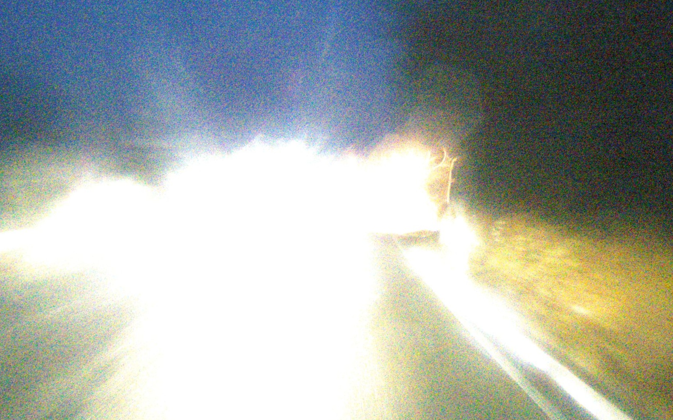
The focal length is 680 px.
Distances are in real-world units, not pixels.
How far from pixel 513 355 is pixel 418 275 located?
21.0ft

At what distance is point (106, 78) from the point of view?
1683 cm

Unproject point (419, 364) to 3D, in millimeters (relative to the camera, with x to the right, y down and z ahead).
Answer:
(778, 1387, 6412)

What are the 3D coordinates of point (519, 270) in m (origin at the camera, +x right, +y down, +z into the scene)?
(3.18, 1.00, 11.77)

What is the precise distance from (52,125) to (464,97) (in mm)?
14924

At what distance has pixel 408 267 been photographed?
14.2 metres

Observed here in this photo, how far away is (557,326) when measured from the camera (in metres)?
7.41

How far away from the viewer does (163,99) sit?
56.0 feet

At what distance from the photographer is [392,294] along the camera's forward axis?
10.8 meters

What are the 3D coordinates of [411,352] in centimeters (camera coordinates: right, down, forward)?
(75, 136, 684)

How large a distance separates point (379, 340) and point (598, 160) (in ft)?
28.2

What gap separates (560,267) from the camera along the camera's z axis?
34.7ft

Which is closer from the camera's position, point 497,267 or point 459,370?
point 459,370

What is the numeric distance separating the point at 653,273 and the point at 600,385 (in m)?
3.26

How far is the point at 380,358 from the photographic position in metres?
6.65

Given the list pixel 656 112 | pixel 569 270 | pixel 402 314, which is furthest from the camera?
pixel 656 112

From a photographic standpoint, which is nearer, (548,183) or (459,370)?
(459,370)

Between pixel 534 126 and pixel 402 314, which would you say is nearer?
pixel 402 314

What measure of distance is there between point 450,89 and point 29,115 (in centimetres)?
1644

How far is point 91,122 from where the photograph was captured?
16730mm

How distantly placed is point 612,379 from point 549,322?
2.38m

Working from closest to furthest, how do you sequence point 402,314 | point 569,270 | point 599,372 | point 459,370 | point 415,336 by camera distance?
point 599,372, point 459,370, point 415,336, point 402,314, point 569,270

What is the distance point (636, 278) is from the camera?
27.0 ft
